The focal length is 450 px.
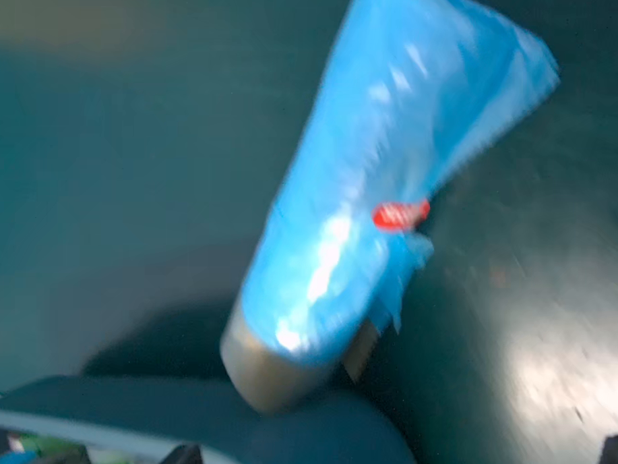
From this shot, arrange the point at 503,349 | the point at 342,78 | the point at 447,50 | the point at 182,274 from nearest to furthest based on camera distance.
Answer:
the point at 447,50 < the point at 342,78 < the point at 503,349 < the point at 182,274

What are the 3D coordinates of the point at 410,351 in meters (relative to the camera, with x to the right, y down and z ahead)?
(0.043, 0.045, 0.181)

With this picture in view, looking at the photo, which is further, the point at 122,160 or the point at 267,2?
the point at 122,160

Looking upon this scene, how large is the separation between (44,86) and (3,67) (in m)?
0.05

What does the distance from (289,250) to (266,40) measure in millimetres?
89

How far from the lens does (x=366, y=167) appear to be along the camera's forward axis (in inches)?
5.27

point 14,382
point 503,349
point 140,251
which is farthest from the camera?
point 14,382

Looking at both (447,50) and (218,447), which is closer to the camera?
(447,50)

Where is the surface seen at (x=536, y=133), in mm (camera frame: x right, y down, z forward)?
(73, -29, 134)

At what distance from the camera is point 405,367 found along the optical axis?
0.18 meters

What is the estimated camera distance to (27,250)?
1.227 feet

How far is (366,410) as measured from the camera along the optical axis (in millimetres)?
182

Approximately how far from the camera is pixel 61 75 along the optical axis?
29.3 cm

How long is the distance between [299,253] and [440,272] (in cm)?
5.4

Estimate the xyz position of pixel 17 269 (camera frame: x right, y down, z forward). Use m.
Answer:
(-0.220, 0.027, 0.392)

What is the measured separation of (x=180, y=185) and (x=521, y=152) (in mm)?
172

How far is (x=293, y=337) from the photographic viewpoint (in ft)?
0.53

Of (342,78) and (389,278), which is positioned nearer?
(342,78)

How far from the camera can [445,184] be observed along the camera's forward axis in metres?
0.16

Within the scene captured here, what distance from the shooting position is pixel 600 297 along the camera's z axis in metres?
0.13

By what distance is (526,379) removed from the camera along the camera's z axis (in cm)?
15.3

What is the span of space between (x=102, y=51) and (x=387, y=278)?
0.20 meters

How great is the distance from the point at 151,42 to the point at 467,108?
0.18m
